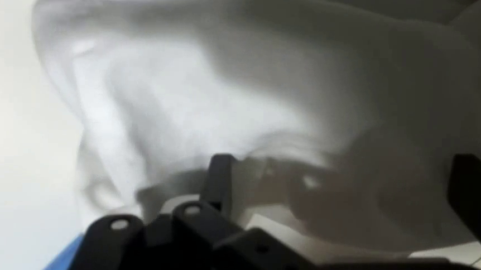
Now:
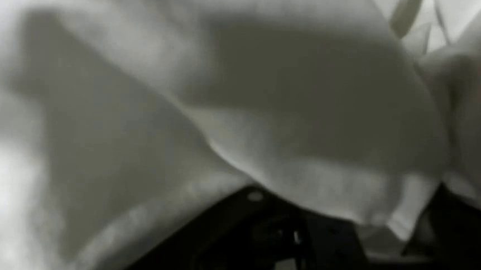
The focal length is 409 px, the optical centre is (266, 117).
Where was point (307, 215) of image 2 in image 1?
on the gripper
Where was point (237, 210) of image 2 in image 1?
on the gripper
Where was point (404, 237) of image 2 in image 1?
on the gripper
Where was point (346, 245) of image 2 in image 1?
on the gripper
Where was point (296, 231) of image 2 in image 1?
on the gripper
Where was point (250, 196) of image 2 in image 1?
on the gripper
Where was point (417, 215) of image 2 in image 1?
on the gripper
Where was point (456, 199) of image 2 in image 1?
on the gripper
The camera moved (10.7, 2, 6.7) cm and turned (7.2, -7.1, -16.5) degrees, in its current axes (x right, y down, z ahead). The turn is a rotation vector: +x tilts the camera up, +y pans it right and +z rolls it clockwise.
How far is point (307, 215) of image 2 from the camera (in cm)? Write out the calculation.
Same point in image 1: it moves with the camera, so can't triangulate
Depth by eye ≈ 10.7 cm
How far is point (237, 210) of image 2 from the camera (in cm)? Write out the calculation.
Same point in image 1: it moves with the camera, so can't triangulate
Depth by eye ≈ 11.3 cm
